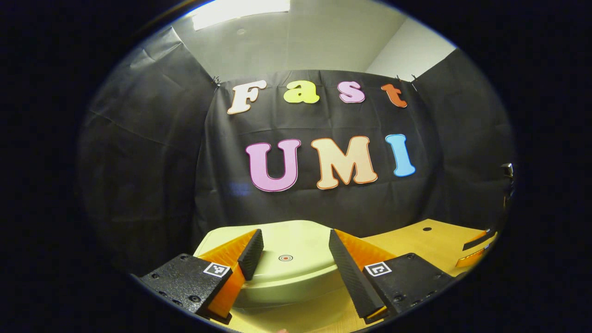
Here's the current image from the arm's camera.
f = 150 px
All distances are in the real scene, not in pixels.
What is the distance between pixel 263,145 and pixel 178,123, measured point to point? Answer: 51.6 cm.
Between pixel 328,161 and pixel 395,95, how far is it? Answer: 80.9 cm.
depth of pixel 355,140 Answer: 73.4 cm.
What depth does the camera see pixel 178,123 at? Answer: 56.4 cm.
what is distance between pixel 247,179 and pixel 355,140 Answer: 63.4 cm.
